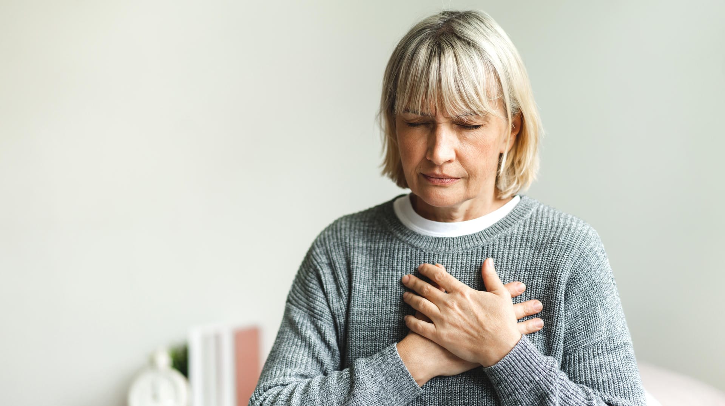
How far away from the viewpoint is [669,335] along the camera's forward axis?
1.94 meters

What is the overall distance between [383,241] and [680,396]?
0.99 m

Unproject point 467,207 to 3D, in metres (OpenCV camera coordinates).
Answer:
(0.20, 0.01, 1.21)

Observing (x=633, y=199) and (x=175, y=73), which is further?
(x=175, y=73)

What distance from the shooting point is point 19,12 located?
265cm

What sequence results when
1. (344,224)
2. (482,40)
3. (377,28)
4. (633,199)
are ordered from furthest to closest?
(377,28) → (633,199) → (344,224) → (482,40)

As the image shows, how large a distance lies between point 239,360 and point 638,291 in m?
1.56

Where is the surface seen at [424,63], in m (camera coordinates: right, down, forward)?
(0.11, -0.24, 1.09)

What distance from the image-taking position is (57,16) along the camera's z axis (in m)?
2.66

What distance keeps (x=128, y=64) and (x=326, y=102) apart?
2.83 ft

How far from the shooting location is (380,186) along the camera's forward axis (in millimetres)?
2607

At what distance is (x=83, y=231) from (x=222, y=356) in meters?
0.82

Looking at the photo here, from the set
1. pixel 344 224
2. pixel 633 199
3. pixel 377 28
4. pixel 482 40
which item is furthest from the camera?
pixel 377 28

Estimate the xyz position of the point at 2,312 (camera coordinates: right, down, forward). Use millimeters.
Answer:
(-1526, 464, 2645)

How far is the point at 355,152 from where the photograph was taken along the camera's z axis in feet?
8.68

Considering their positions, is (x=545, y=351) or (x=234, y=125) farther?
(x=234, y=125)

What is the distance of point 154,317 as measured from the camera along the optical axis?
273cm

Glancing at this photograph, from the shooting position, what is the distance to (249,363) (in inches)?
105

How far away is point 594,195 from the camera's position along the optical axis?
6.84ft

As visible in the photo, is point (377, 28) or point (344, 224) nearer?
point (344, 224)

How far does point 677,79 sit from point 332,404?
1473mm

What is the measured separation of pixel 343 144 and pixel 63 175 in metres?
1.21

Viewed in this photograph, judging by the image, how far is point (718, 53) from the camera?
1.81 meters
